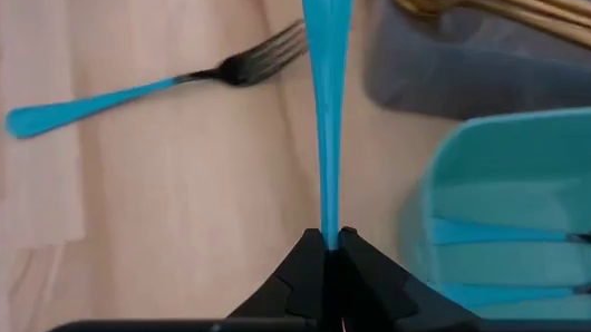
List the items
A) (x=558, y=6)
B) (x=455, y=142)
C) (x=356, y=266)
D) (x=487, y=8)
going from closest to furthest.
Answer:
(x=356, y=266) < (x=455, y=142) < (x=558, y=6) < (x=487, y=8)

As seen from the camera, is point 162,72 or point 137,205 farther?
point 162,72

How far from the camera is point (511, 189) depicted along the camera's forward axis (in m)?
0.236

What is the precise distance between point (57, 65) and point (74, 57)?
12 mm

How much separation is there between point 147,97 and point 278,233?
12.7 cm

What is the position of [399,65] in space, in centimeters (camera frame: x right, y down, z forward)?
(5.8, -5.6, 20.2)

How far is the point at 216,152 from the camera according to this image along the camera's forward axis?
0.238 meters

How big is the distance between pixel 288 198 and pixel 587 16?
0.199 meters

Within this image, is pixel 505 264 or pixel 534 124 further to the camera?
pixel 505 264

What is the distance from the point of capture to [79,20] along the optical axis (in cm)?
26.1

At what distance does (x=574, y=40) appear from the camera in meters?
0.198

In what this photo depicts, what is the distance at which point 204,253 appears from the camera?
0.720 ft

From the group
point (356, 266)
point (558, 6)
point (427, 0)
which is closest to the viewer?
point (356, 266)

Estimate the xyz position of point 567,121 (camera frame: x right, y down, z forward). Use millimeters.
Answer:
(135, -22, 177)

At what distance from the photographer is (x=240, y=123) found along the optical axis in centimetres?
24.5

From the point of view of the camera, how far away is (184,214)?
0.226 metres

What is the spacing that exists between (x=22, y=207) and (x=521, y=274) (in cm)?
31.3

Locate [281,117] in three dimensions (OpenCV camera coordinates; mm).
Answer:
(-9, -33, 247)

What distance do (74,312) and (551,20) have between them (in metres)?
0.323

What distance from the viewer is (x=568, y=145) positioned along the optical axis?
0.201 m

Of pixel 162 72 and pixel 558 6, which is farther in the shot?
pixel 162 72

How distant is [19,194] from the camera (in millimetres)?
224

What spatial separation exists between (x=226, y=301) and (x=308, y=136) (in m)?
0.116
